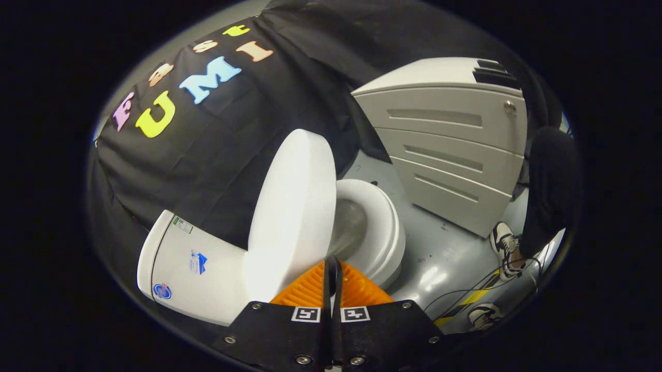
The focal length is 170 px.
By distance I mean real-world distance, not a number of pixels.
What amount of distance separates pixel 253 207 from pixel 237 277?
0.676 m

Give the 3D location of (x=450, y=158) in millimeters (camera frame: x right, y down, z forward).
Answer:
(244, -83, 294)

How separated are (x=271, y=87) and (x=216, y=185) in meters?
0.722

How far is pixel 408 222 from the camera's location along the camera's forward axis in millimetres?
618

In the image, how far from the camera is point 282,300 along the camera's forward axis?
0.259 ft

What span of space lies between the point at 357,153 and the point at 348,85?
1.725ft

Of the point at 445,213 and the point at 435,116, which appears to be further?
the point at 445,213

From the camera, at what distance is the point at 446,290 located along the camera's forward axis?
1.232ft

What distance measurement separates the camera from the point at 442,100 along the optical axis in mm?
190

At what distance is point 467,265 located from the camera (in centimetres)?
38.8

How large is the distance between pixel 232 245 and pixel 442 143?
613mm

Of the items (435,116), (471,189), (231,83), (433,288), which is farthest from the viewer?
(231,83)

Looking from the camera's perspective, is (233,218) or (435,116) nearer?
(435,116)

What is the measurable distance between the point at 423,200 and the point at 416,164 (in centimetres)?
20.2

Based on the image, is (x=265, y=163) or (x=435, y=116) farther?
(x=265, y=163)

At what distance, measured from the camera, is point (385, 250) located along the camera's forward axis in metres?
0.235

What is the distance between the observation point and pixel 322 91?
34.07 inches

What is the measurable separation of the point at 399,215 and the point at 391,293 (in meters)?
0.358

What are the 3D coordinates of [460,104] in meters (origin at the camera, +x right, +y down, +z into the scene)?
(0.191, -0.155, 0.169)

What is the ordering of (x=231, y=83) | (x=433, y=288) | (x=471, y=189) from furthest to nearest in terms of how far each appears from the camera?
1. (x=231, y=83)
2. (x=433, y=288)
3. (x=471, y=189)

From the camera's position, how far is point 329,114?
0.980m

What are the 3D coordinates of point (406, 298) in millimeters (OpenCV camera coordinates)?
(239, 414, 430)

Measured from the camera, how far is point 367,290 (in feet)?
0.295
